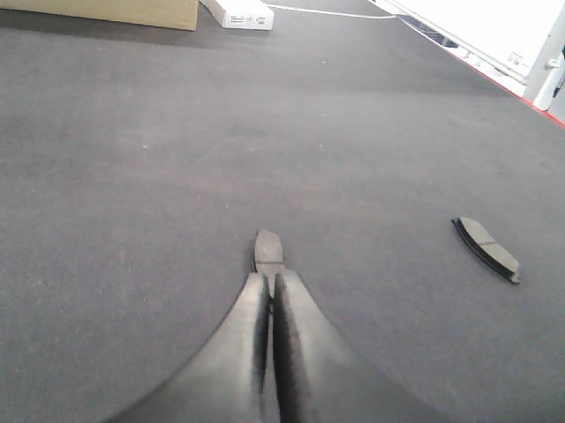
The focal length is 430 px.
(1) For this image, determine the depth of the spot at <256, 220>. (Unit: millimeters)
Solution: Approximately 534mm
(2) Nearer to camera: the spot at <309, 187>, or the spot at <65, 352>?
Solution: The spot at <65, 352>
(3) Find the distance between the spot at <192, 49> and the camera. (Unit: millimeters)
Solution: Approximately 976mm
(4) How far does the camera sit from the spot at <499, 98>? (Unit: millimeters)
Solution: Approximately 1059mm
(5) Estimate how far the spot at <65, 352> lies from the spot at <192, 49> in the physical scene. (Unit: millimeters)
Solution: Approximately 763mm
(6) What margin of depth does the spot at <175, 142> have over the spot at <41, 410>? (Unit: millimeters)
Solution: Approximately 328mm
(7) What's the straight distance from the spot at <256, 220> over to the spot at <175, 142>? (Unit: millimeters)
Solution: Approximately 202mm
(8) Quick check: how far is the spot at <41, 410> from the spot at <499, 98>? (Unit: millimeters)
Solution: Approximately 1099mm
